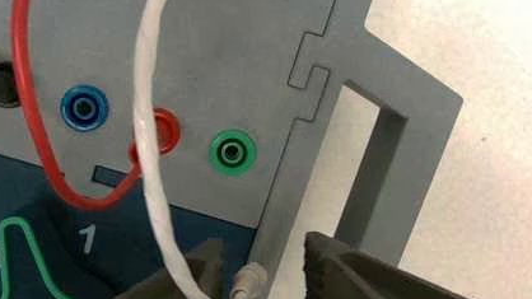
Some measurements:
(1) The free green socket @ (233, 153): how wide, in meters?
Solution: approximately 0.014 meters
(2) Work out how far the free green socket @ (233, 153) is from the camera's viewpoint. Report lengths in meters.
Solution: approximately 0.164 meters
